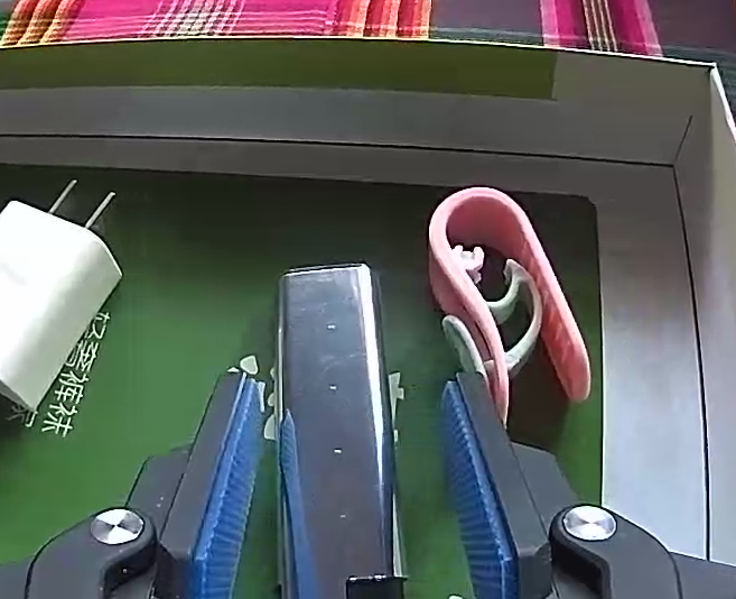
point (699, 368) camera range: 13.6 cm
point (500, 151) camera range: 16.5 cm
point (604, 592) camera range: 7.2 cm
point (243, 562) camera range: 12.4 cm
point (29, 341) camera range: 13.1 cm
point (679, 337) camera range: 14.0 cm
point (710, 66) z-depth: 13.4 cm
point-to-point distance point (500, 151)–point (679, 337): 6.3 cm
